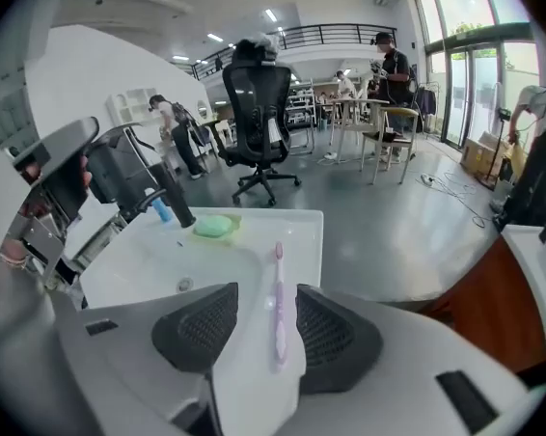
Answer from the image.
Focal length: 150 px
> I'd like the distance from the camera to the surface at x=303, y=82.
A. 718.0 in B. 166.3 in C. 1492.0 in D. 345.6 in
B
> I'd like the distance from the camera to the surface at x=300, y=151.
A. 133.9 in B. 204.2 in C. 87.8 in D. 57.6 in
C
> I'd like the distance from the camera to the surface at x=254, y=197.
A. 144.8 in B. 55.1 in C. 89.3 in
B
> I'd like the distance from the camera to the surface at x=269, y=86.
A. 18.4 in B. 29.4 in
B
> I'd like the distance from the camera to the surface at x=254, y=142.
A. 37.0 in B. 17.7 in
A
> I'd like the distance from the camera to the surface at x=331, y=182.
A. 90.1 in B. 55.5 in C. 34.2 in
B
